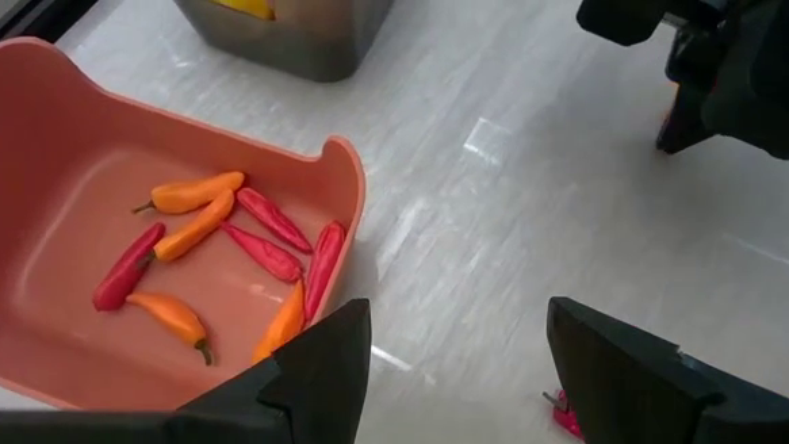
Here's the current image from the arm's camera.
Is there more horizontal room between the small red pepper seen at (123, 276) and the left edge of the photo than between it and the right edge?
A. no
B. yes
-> A
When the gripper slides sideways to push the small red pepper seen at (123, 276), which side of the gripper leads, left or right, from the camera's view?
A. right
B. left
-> B
